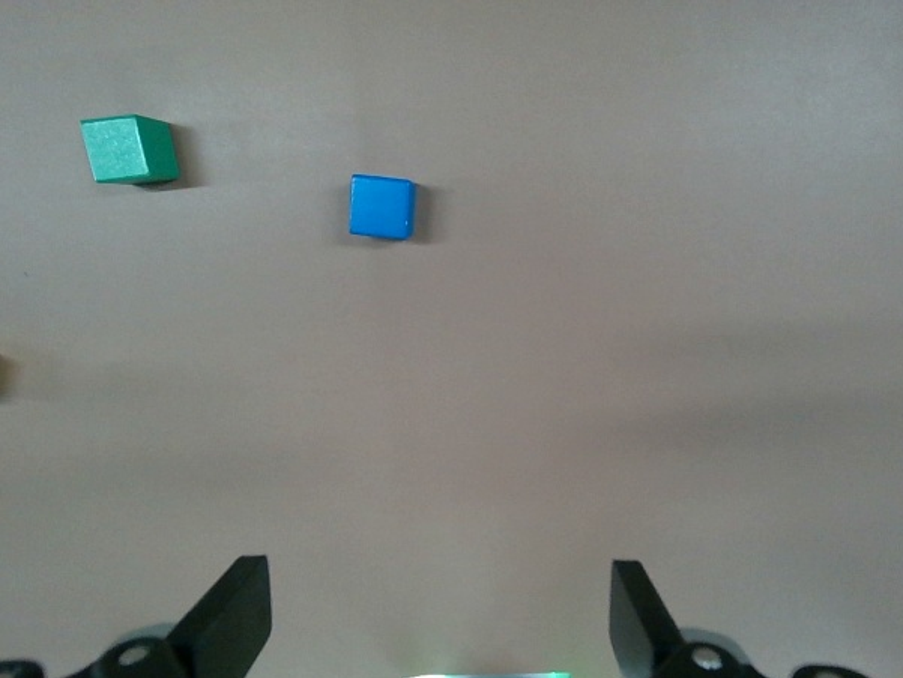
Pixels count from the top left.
Prompt: To get the blue cube located at [383, 208] straight ahead of the gripper, up or down in its camera view? Answer in a sentence.
Response: It's up.

Prompt: fingertips to the blue cube located at [383, 208], forward component along the tool axis only? Answer in a sentence.
Response: The blue cube located at [383, 208] is 0.347 m ahead.

Prompt: lateral offset of the blue cube located at [383, 208] from the end effector's fingertips. Tell me briefly.
Response: Looks like 0.071 m to the left.

